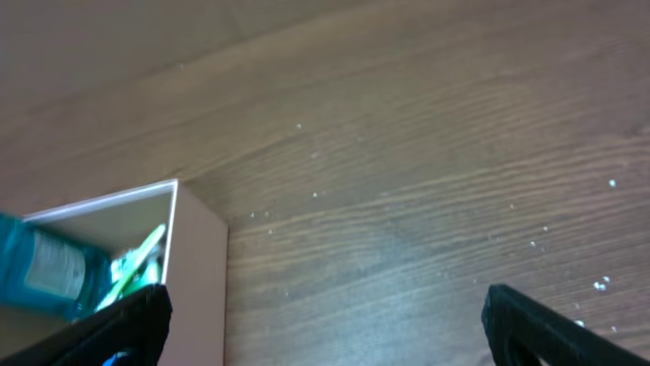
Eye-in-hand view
What is the current distance between the fingertips and the bottle at x=55, y=269 (mm)? 337 mm
